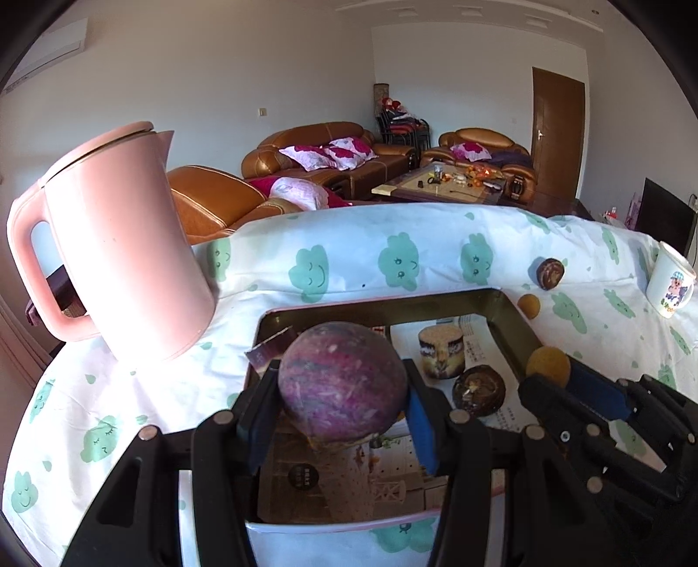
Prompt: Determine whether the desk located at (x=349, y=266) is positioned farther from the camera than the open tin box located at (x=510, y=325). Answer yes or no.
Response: yes

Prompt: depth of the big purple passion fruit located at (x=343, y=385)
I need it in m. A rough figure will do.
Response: 0.08 m

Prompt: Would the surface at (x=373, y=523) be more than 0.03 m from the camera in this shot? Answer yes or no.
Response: yes

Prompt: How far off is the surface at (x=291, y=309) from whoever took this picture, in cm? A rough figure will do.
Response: 19 cm

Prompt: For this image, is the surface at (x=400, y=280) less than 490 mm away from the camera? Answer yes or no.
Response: yes

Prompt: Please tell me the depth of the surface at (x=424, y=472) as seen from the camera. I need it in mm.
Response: 131 mm

